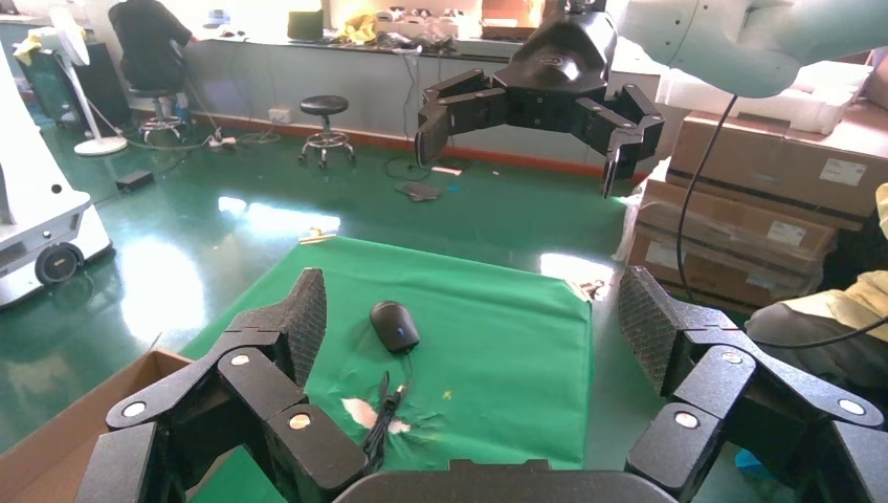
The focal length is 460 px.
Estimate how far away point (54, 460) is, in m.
0.533
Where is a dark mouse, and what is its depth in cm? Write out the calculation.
Location: (390, 314)
Opposite edges: (377, 334), (411, 317)
Apparent size = √((411 − 377)² + (334 − 317)²) = 38 px
True size ≈ 5.8 cm
Distance from the camera = focal length × true size / apparent size = 460 × 5.8 / 38 = 70.2 cm
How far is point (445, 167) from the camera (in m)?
3.224
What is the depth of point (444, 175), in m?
3.067
